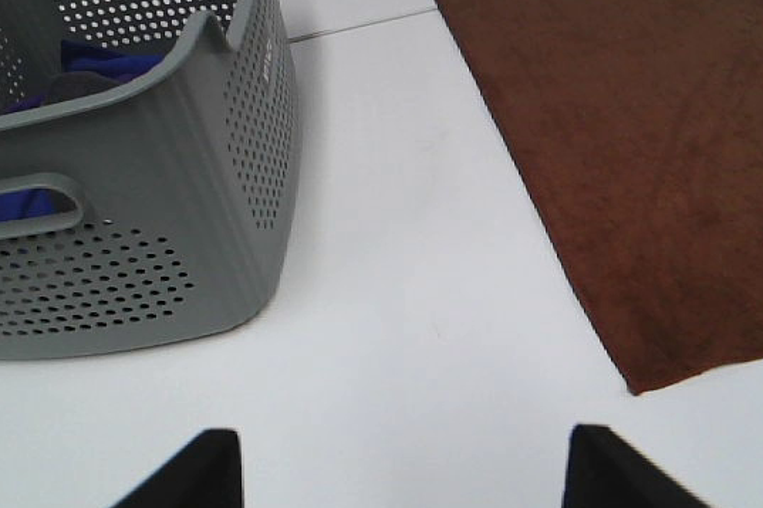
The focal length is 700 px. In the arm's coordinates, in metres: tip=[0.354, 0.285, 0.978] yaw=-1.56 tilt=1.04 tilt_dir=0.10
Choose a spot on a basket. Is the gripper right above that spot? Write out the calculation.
Basket: pixel (148, 223)
Where the gripper would land: below the picture
Gap right in the picture ≈ -0.154 m
Gap up in the picture ≈ 0.216 m
Picture right, in the arm's axes = (cos(yaw), sin(yaw)) = (cos(-1.56), sin(-1.56)) = (0.011, -1.000)
Picture up, in the arm's axes = (-sin(yaw), cos(yaw)) = (1.000, 0.011)
Move = gap right × picture right + gap up × picture up = -0.154 × (0.011, -1.000) + 0.216 × (1.000, 0.011) = (0.214, 0.156) m
Target = tip + move = (0.354, 0.285) + (0.214, 0.156) = (0.568, 0.441) m
Distance to move = √(0.214² + 0.156²) = 0.265 m
Lined up (within 0.02 m)? 0.265 ≥ 0.02, so no
